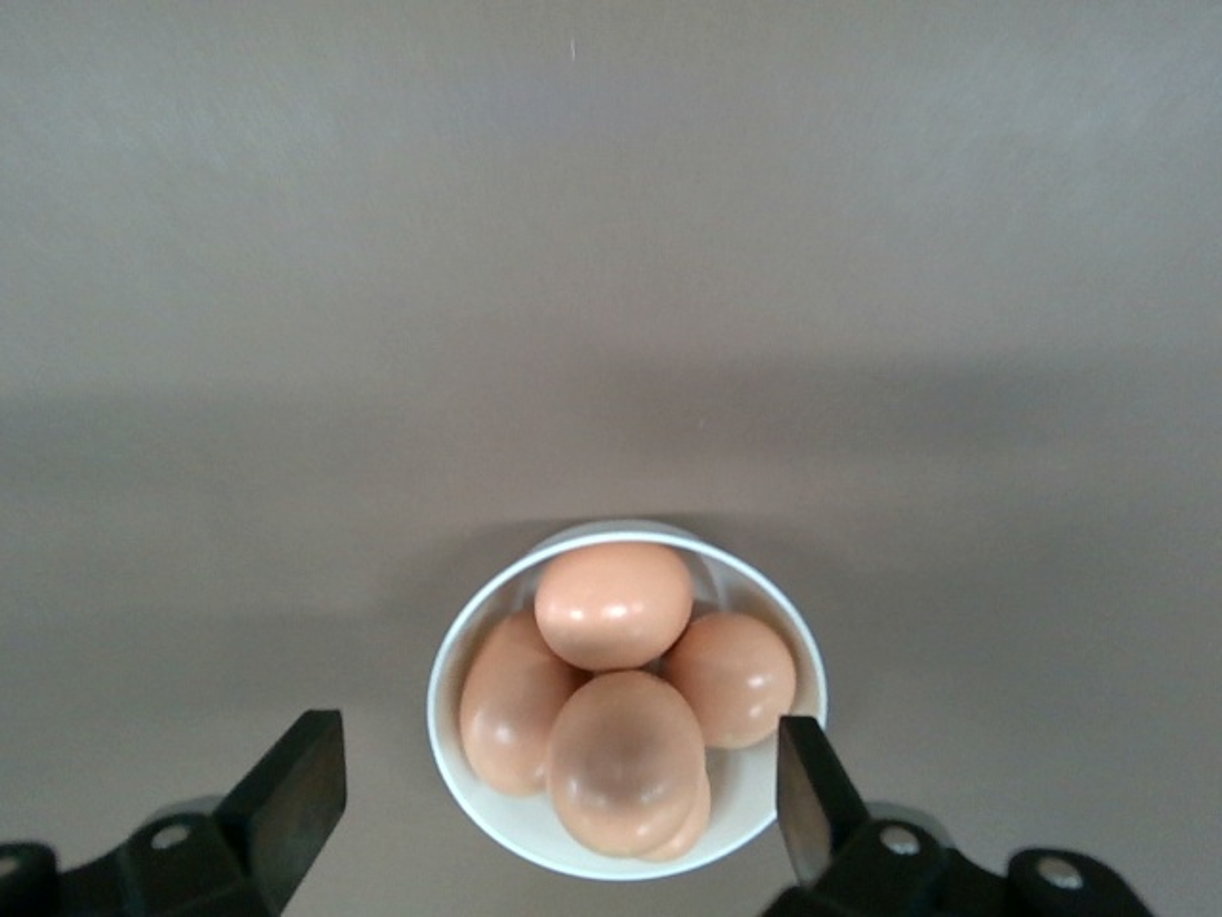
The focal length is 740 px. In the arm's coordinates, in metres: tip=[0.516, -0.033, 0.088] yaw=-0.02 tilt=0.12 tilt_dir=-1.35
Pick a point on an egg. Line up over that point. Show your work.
Egg: pixel (613, 602)
Going straight down, the gripper lands at: (571, 631)
Offset right in the picture ≈ 0.013 m
Offset up in the picture ≈ 0.008 m
Picture right, in the arm's axes = (cos(yaw), sin(yaw)) = (cos(-0.02), sin(-0.02)) = (1.000, -0.020)
Picture up, in the arm's axes = (-sin(yaw), cos(yaw)) = (0.020, 1.000)
Move = offset right × picture right + offset up × picture up = 0.013 × (1.000, -0.020) + 0.008 × (0.020, 1.000) = (0.013, 0.008) m
Goal = tip + move = (0.516, -0.033) + (0.013, 0.008) = (0.529, -0.025) m
Distance to move = √(0.013² + 0.008²) = 0.015 m
Lined up to begin with (within 0.02 m)? 0.015 < 0.02, so yes
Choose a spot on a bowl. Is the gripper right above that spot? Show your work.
Bowl: pixel (524, 826)
Going straight down, the gripper lands at: (571, 631)
Offset right in the picture ≈ -0.017 m
Offset up in the picture ≈ -0.071 m
Picture right, in the arm's axes = (cos(yaw), sin(yaw)) = (cos(-0.02), sin(-0.02)) = (1.000, -0.020)
Picture up, in the arm's axes = (-sin(yaw), cos(yaw)) = (0.020, 1.000)
Move = offset right × picture right + offset up × picture up = -0.017 × (1.000, -0.020) + (-0.071) × (0.020, 1.000) = (-0.018, -0.071) m
Goal = tip + move = (0.516, -0.033) + (-0.018, -0.071) = (0.498, -0.104) m
Distance to move = √((-0.018)² + (-0.071)²) = 0.073 m
Lined up (within 0.02 m)? 0.073 ≥ 0.02, so no
